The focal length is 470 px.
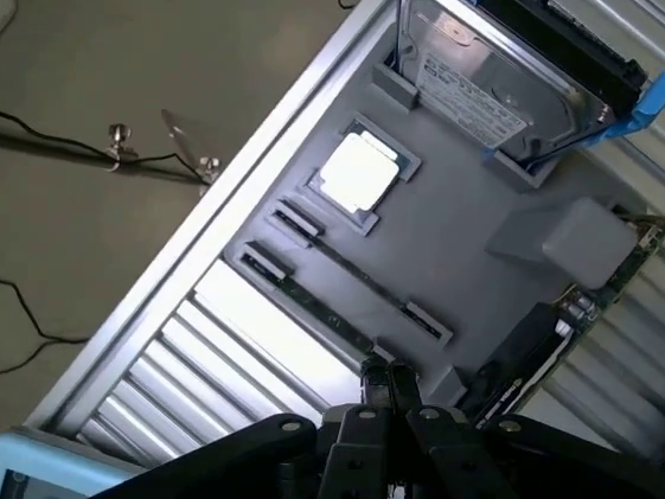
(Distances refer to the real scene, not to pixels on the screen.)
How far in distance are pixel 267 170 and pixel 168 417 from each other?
197 millimetres

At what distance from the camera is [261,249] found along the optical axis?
32.2 centimetres

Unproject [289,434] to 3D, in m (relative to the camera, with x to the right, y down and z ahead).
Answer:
(-0.009, 0.040, 0.102)

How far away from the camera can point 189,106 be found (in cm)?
123.1

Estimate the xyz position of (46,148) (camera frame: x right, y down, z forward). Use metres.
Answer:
(-0.250, -0.088, 0.414)

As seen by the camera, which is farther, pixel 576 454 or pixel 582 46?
pixel 582 46

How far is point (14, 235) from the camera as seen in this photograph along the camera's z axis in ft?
4.24

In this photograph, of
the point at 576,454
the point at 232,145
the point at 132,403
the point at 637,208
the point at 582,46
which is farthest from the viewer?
the point at 232,145

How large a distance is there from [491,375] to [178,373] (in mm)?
222

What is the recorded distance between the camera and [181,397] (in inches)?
13.71

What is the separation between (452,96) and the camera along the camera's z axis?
0.26 m

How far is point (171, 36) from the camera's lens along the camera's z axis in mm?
1240

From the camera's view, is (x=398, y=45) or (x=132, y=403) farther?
(x=132, y=403)

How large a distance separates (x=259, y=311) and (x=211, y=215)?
3.05 inches

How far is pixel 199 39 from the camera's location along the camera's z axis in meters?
1.23

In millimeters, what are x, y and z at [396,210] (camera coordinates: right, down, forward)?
(44, -27, 320)

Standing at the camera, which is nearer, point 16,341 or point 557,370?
point 557,370

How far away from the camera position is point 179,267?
34.7 centimetres

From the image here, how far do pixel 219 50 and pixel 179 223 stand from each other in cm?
46.5

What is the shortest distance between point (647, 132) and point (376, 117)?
0.19 metres

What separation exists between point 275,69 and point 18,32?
0.73 meters

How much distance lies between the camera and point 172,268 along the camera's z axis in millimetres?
346

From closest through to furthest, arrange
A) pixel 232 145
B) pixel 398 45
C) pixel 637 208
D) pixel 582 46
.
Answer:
1. pixel 582 46
2. pixel 398 45
3. pixel 637 208
4. pixel 232 145
